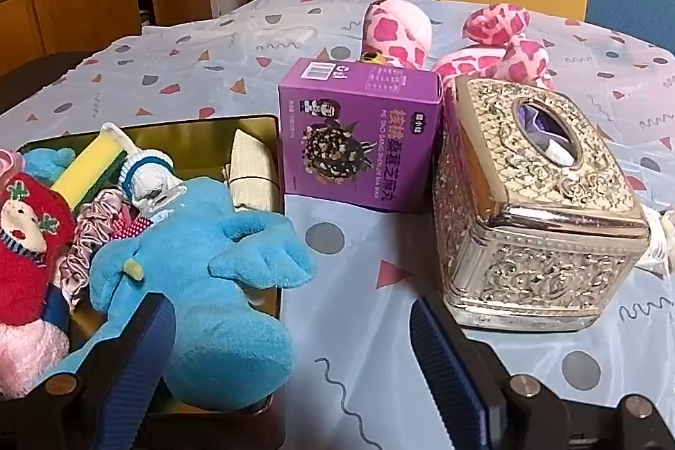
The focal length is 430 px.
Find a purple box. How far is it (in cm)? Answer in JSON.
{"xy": [356, 123], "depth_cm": 30.7}
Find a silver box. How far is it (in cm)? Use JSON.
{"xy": [537, 239], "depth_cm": 19.3}
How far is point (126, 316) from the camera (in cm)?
20.9
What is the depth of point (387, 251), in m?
0.31
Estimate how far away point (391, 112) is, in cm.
29.3
